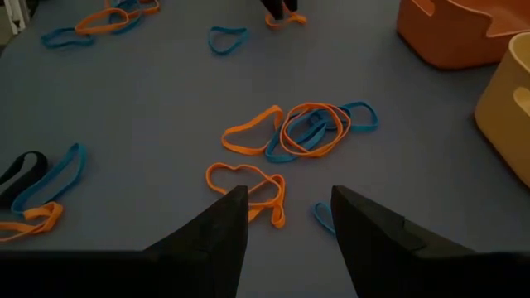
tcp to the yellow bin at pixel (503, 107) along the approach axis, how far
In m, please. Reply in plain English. Along where the gripper points, the separation between its tips and the yellow bin at pixel (503, 107) is 0.136 m.
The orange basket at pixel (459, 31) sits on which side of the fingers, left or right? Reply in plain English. From the hand's current position, the orange basket at pixel (459, 31) is to the right.
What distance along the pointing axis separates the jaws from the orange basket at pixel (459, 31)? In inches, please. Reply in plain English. Moving straight along its axis, the tool tip reaches the level of the orange basket at pixel (459, 31) after 8.3 in.
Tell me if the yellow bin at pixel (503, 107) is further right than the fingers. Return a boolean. true
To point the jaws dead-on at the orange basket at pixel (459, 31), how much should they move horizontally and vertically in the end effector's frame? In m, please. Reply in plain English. The sideways and vertical offset from the gripper's axis to the orange basket at pixel (459, 31) is 0.191 m right and 0.074 m up.
